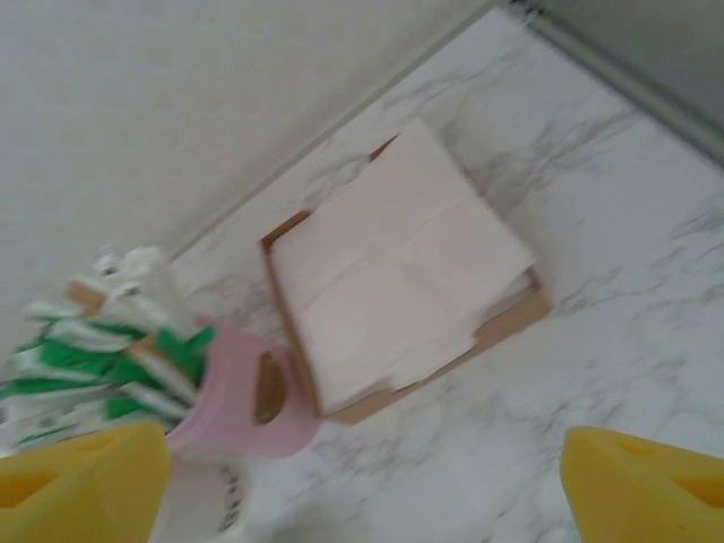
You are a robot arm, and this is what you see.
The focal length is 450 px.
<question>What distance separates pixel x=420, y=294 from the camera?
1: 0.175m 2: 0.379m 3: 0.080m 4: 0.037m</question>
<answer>2</answer>
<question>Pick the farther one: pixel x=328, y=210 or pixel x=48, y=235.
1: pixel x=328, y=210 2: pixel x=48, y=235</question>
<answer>2</answer>
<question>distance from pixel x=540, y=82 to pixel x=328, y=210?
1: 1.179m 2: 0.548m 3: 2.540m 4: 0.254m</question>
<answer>4</answer>
